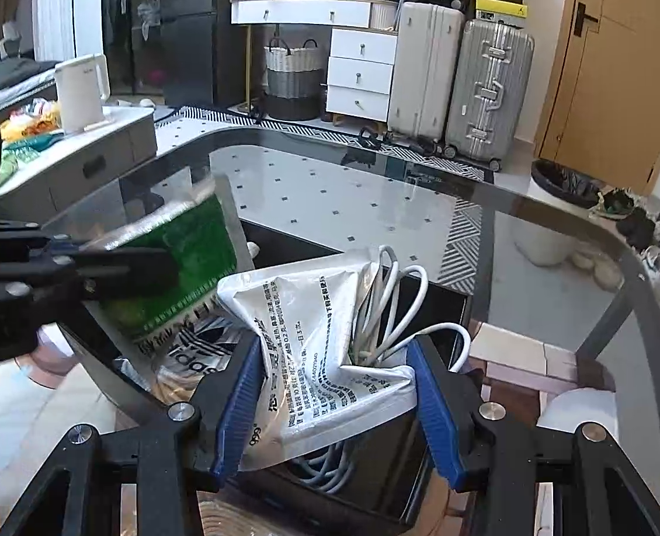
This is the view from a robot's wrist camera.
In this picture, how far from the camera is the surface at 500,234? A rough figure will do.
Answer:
Estimated at 0.38m.
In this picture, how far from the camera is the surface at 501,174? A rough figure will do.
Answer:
Estimated at 1.61m.
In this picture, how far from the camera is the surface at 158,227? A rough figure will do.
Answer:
Estimated at 0.13m.
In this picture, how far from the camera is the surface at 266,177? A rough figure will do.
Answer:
Estimated at 0.43m.
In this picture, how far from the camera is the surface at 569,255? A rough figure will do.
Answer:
Estimated at 0.37m.
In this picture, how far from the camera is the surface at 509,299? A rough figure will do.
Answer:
Estimated at 0.29m.
